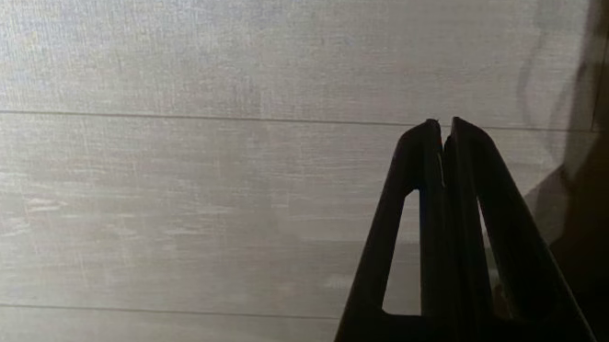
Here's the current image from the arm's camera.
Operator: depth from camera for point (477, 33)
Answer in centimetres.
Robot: 44.3 centimetres
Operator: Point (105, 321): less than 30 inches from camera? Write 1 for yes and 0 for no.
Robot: 1
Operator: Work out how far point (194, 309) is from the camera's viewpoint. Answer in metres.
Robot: 0.593 metres
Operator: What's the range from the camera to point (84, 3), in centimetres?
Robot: 48.2 centimetres
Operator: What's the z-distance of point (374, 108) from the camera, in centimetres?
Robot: 48.0 centimetres
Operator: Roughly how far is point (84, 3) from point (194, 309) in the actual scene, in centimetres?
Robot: 28.9 centimetres
